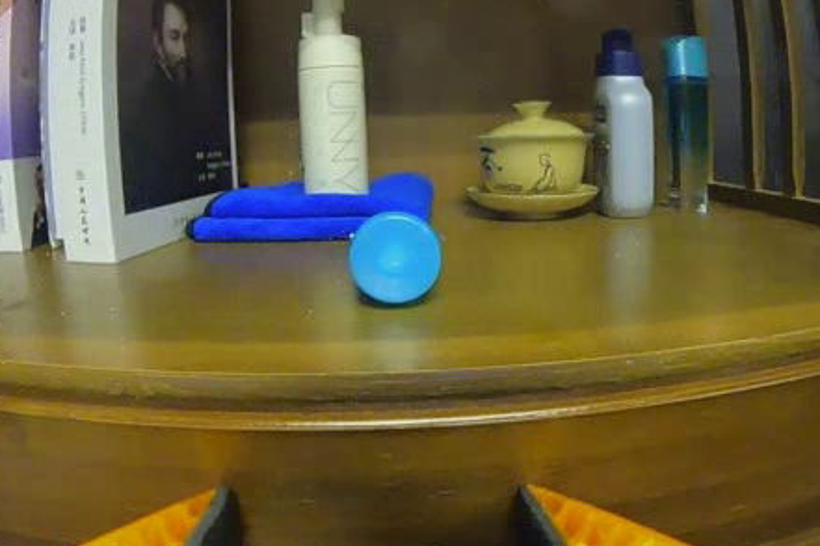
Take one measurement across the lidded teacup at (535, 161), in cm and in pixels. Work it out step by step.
Actual size ≈ 6.8 cm
Endpoints: (479, 150), (584, 171)
Size in the image = √((584 - 479)² + (171 - 150)²) = 107 px
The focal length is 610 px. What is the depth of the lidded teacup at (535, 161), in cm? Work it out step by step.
Distance = focal length × actual size / size in the image = 610 × 6.8 / 107 = 38.8 cm
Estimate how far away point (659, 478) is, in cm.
13.9
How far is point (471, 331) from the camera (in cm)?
17.3
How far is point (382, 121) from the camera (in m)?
0.476
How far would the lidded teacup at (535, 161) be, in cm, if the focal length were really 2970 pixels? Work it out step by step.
Distance = focal length × actual size / size in the image = 2970 × 6.8 / 107 = 188.7 cm
